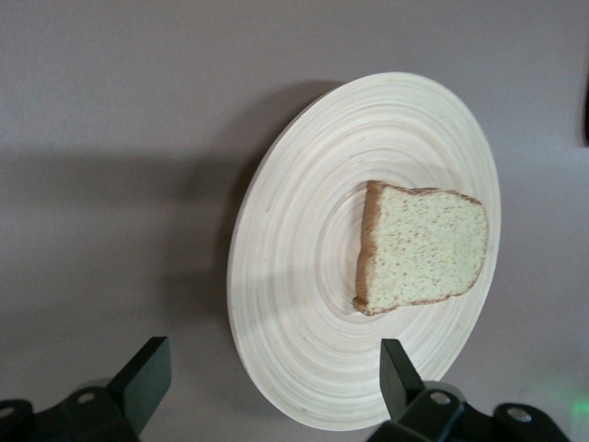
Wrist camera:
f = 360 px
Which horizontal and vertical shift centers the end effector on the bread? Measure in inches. 5.1 inches to the right; 1.5 inches up
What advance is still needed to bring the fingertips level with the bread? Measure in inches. Around 6.8 inches
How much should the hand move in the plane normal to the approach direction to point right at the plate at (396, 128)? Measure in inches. 3.7 inches to the right; 5.2 inches up
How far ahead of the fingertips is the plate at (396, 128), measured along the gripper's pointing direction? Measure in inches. Around 6.0 inches
